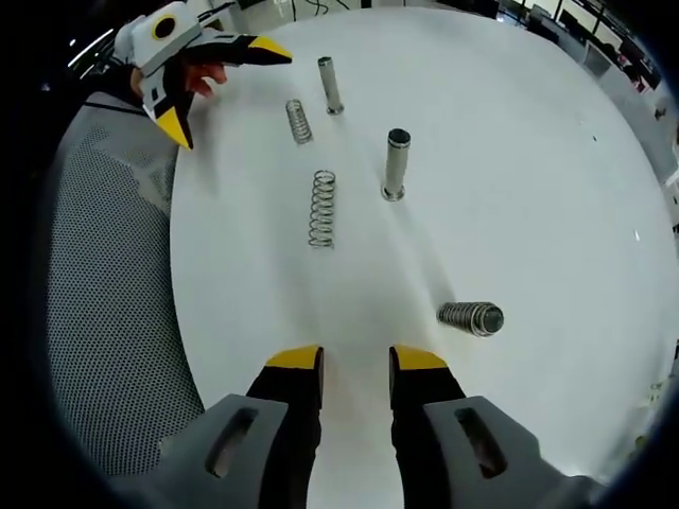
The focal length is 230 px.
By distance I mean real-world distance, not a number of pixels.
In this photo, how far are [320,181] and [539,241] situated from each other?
0.18 meters

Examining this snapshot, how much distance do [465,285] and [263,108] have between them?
0.26 m

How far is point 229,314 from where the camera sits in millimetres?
144

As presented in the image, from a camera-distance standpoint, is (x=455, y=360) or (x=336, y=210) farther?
(x=336, y=210)

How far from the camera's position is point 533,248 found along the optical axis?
5.26 inches

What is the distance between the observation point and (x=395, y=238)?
0.15 meters

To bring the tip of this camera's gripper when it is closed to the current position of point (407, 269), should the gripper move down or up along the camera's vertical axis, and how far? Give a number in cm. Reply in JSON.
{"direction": "up", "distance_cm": 5.0}

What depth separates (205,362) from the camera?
0.446ft

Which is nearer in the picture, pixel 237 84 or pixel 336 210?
pixel 336 210

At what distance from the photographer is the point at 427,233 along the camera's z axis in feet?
0.48

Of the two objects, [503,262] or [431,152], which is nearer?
[503,262]

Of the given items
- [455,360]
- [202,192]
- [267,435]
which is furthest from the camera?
[202,192]

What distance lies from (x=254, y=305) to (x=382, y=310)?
0.09 m

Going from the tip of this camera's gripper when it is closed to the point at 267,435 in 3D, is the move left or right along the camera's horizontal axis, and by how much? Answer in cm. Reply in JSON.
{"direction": "left", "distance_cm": 2.7}

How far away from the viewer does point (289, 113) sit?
0.611ft

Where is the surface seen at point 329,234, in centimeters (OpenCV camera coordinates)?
(-1.3, -1.1, 15.2)

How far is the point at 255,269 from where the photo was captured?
151 mm

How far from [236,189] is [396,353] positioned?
17.4 centimetres

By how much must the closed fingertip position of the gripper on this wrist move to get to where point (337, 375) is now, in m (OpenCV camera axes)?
(-0.011, 0.018, 0.002)

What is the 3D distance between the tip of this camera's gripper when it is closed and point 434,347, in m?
0.05

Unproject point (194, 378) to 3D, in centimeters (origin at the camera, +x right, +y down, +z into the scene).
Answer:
(-12.9, 10.7, 13.3)

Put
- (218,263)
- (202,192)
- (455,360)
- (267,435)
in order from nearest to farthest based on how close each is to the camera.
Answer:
(267,435)
(455,360)
(218,263)
(202,192)

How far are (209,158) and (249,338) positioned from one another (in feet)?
0.60

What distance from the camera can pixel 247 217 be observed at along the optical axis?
0.16m

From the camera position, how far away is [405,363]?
3.36 inches

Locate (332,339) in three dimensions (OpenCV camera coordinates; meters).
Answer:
(-0.010, 0.056, 0.134)

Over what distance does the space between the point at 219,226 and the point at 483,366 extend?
0.23 m
